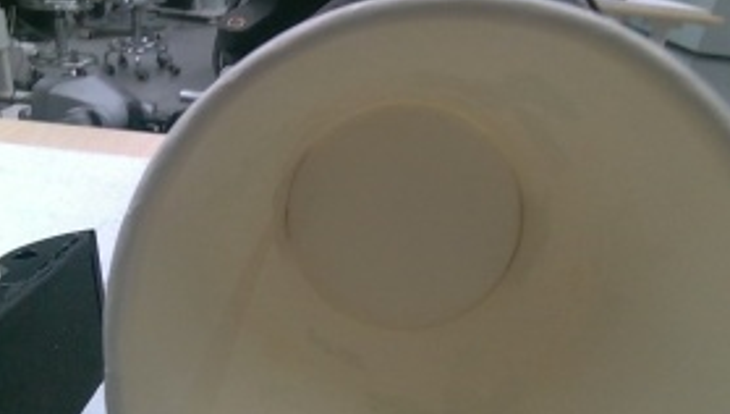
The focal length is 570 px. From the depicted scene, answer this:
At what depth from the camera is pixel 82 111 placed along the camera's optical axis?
181.3cm

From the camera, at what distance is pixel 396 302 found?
112 mm

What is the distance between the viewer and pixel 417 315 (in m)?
0.11

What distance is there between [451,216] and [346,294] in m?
0.03

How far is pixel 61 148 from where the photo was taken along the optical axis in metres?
0.53

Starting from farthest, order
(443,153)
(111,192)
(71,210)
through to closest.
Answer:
(111,192) > (71,210) > (443,153)

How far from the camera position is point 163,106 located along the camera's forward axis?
2.33 metres

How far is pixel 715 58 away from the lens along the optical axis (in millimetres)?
4755

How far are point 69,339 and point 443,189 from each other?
0.06m

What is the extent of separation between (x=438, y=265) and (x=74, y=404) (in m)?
0.07

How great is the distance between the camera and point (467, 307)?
0.11 meters

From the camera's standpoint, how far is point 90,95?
1.86 meters

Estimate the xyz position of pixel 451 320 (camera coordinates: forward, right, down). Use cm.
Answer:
(11.3, 1.7, 2.3)

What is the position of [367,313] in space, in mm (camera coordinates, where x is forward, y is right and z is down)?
(115, 0, 22)

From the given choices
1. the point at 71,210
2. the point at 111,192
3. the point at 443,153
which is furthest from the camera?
the point at 111,192

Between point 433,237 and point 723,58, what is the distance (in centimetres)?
550.7

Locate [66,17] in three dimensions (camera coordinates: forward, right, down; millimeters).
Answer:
(2780, -1485, -943)

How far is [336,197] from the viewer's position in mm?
107

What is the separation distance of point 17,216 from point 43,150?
131mm

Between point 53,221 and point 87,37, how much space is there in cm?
326.7

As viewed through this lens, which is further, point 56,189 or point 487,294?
point 56,189
